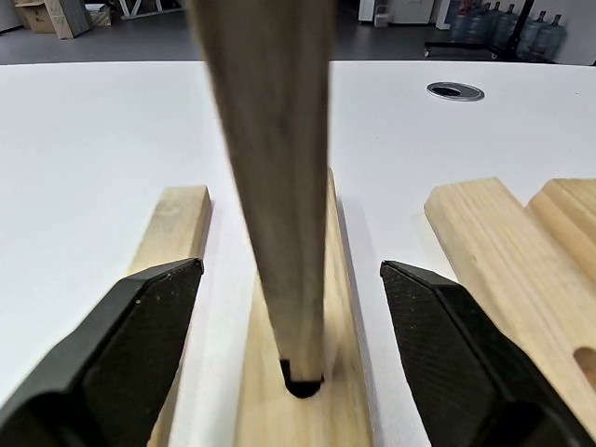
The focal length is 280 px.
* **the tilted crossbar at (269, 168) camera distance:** 4.0 cm.
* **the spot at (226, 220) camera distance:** 16.0 cm.
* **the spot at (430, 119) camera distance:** 25.8 cm.
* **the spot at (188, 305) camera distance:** 8.8 cm.
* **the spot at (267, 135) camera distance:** 3.8 cm.
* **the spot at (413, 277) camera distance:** 7.8 cm.
